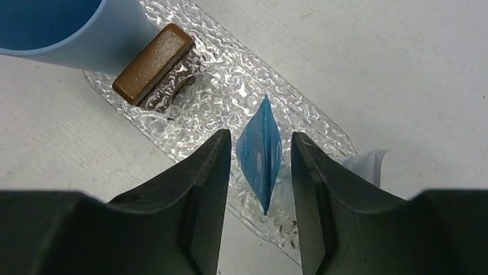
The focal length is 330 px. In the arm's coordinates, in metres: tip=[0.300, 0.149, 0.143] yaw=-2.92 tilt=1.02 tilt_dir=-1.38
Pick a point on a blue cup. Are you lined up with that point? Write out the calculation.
Blue cup: at (71, 11)
Going straight down, the gripper lands at: (259, 139)
Offset right in the image ≈ -0.146 m
Offset up in the image ≈ 0.102 m
Image right, in the arm's axes = (cos(yaw), sin(yaw)) = (cos(-2.92), sin(-2.92)) = (-0.976, -0.220)
Image up, in the arm's axes = (-sin(yaw), cos(yaw)) = (0.220, -0.976)
Move = offset right × image right + offset up × image up = -0.146 × (-0.976, -0.220) + 0.102 × (0.220, -0.976) = (0.165, -0.067) m
New position = tip + move = (0.300, 0.149) + (0.165, -0.067) = (0.465, 0.082) m
Length of the move = √(0.165² + (-0.067)²) = 0.178 m
Lined up (within 0.02 m)? 0.178 ≥ 0.02, so no
